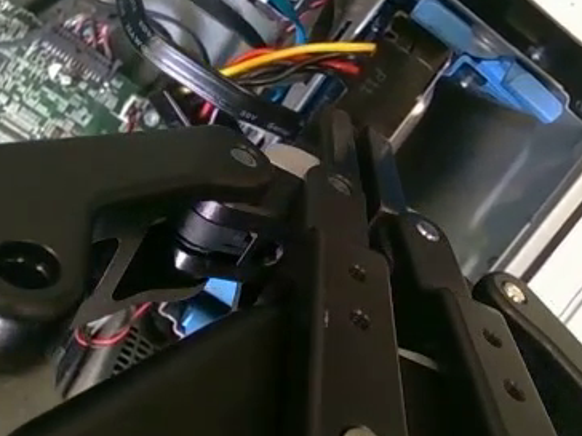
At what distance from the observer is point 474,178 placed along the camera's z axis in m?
0.217

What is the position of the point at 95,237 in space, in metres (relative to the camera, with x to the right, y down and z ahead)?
(-0.027, 0.003, 0.089)

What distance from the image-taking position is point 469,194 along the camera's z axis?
0.214m

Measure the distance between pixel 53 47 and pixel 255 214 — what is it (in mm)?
215

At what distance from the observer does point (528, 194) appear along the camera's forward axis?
0.180 m

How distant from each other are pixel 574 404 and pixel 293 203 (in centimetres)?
5.6

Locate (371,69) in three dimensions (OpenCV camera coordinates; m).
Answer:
(0.021, -0.039, 0.161)

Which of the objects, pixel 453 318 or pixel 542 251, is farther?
pixel 542 251

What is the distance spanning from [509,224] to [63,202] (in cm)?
13.5

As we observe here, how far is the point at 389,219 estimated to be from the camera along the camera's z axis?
12.2 centimetres

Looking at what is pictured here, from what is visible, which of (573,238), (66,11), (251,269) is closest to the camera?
(251,269)

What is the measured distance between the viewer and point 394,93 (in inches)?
6.48

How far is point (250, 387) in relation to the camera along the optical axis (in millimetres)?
76

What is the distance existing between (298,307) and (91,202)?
3.1 centimetres

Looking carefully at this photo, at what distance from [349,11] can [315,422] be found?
14.2 cm

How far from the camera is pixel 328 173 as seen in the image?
12.2 cm

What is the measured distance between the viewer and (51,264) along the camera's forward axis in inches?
2.90

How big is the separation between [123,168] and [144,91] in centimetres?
21.1

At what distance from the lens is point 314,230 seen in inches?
3.89

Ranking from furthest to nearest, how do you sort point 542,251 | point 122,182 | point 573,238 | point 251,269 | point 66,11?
point 573,238 → point 66,11 → point 542,251 → point 251,269 → point 122,182

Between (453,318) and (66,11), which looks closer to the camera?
(453,318)

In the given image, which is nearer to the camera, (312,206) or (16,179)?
(16,179)

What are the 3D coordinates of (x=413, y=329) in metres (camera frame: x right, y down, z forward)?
(0.020, 0.018, 0.103)
